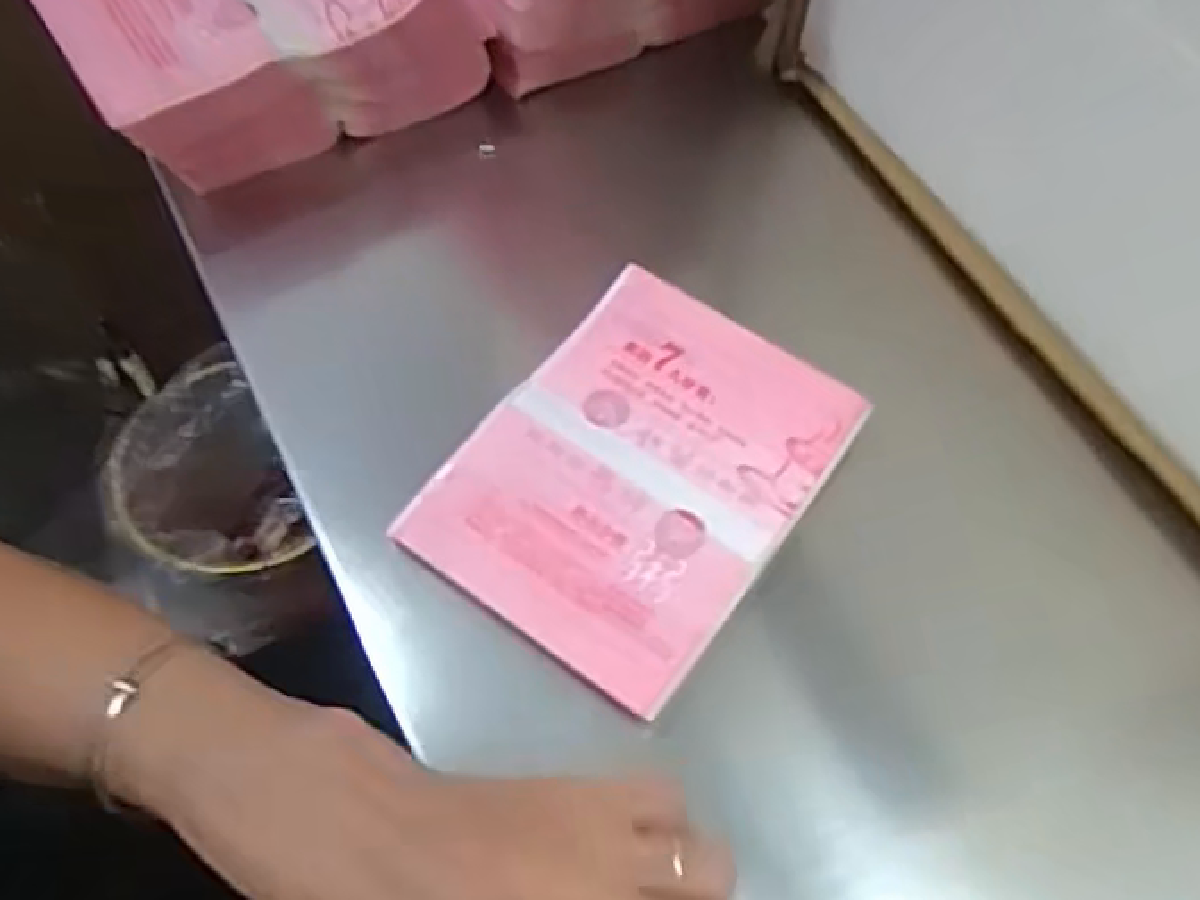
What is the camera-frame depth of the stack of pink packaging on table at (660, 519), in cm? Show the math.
Edge pixels: (736, 323), (513, 629)
Actual span parallel to the image plane ≈ 15.3 cm
Apparent span = √((736 - 513)² + (629 - 323)²) = 379 px
Focal length ≈ 1010 px
Depth = focal length · actual span / apparent span = 1010 · 15.3 / 379 = 40.8 cm
